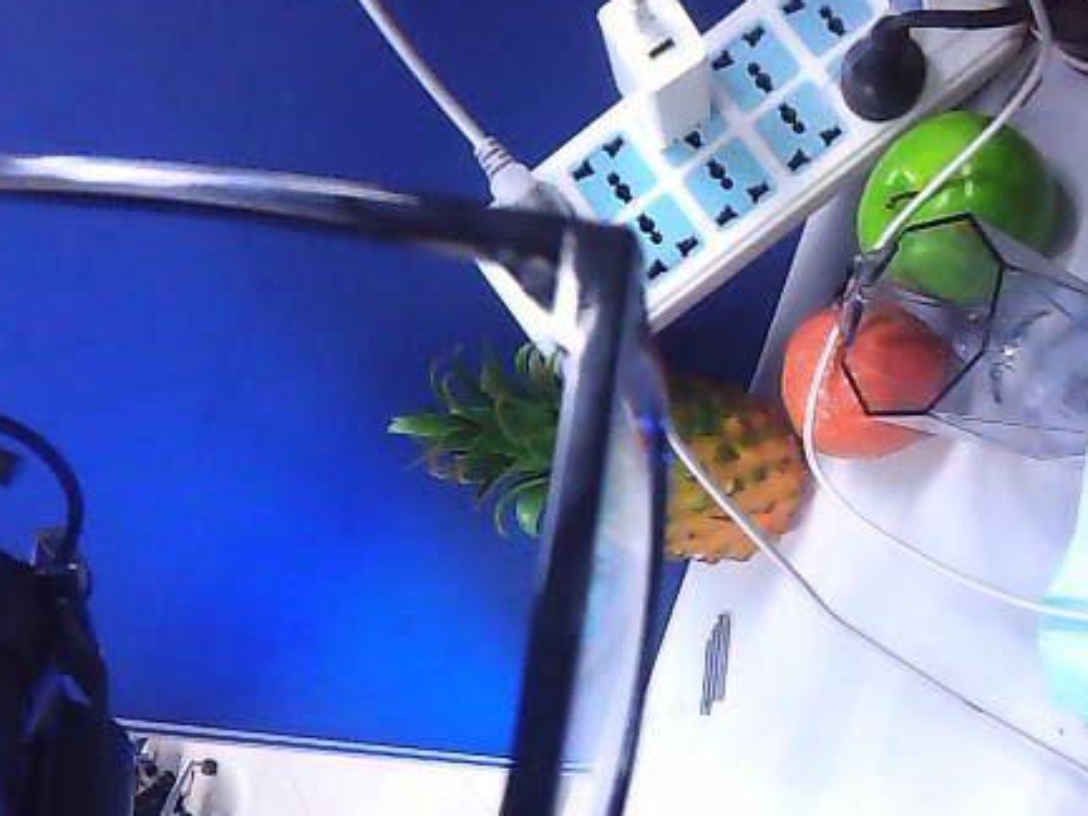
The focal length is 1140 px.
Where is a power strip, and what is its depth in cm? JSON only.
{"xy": [706, 197], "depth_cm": 56.6}
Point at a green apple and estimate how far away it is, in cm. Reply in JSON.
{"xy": [1001, 185], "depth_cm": 48.9}
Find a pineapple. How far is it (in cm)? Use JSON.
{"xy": [492, 436], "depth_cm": 56.3}
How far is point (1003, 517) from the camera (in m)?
0.520
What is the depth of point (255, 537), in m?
0.603
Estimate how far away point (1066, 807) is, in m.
0.465
